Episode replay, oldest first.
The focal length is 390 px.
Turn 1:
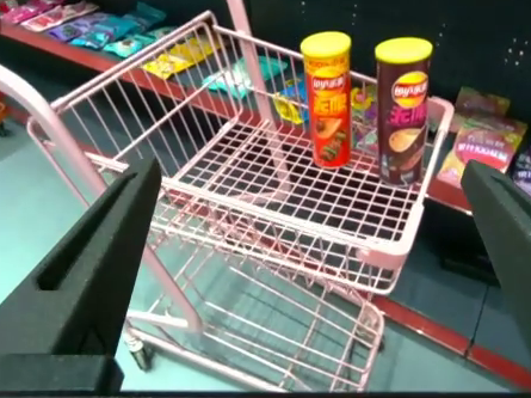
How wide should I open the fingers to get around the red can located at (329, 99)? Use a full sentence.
Edge to edge, the red can located at (329, 99) spans 6.2 cm.
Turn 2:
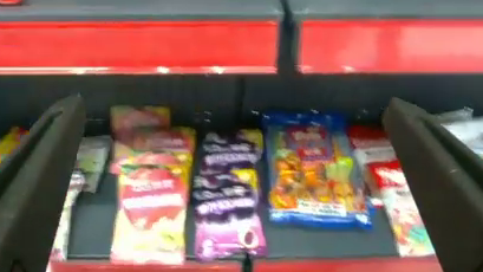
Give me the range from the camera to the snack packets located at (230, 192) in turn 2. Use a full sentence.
Measured from the camera, the snack packets located at (230, 192) in turn 2 is 65.8 cm away.
